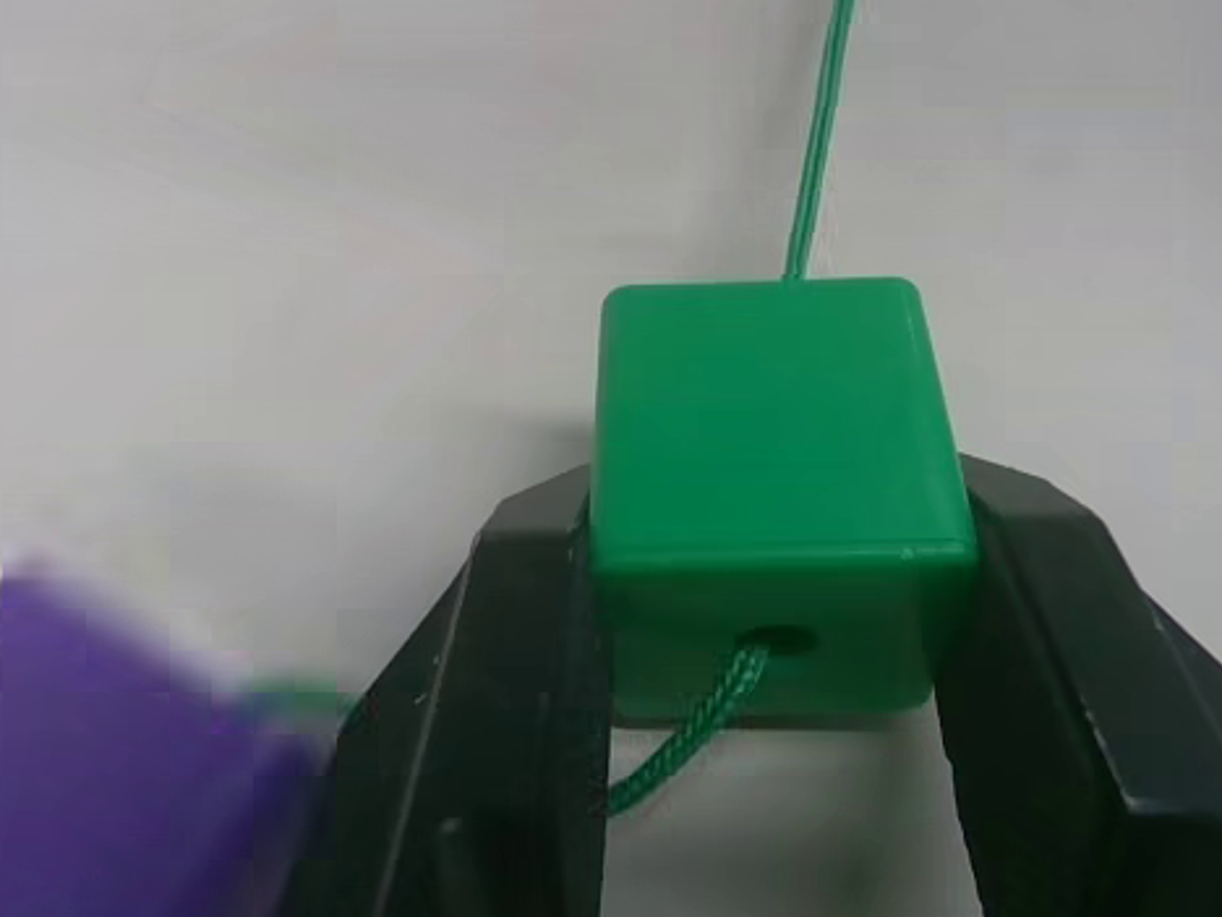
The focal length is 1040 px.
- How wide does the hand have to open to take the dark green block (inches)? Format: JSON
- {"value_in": 1.1}
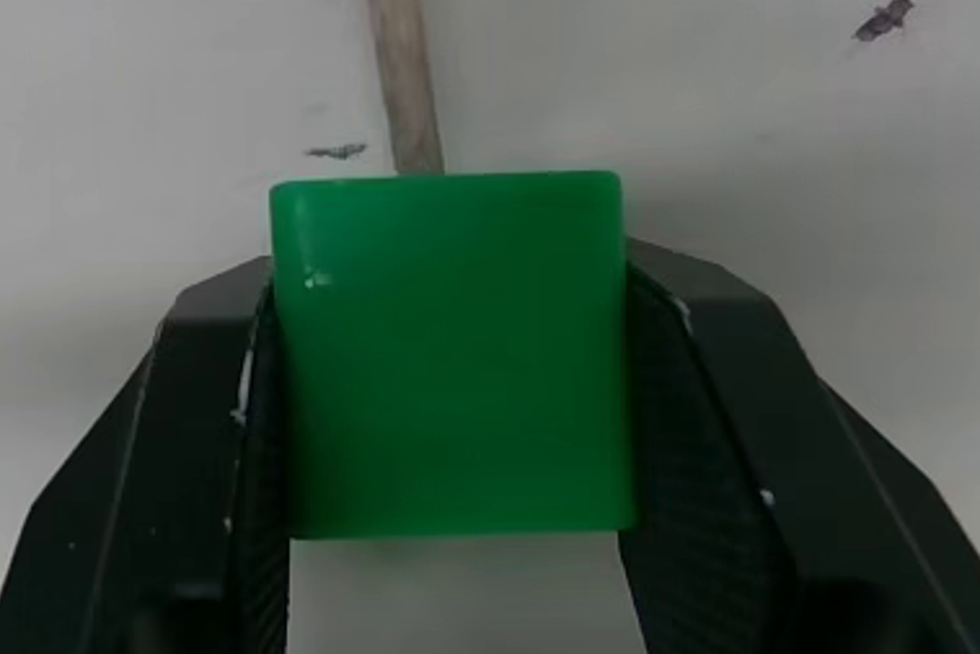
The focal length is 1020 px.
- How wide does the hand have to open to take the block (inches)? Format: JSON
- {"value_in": 1.0}
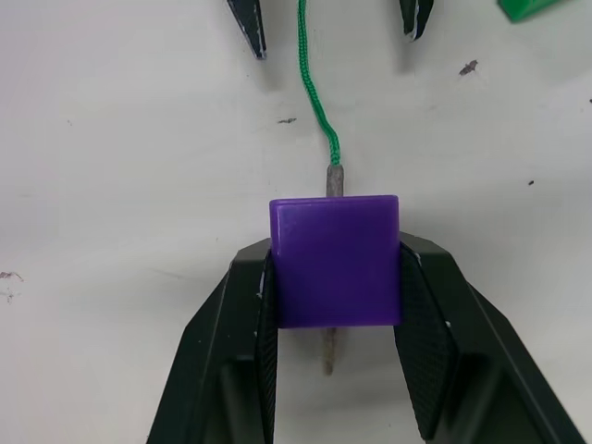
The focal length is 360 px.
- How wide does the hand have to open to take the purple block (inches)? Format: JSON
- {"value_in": 1.1}
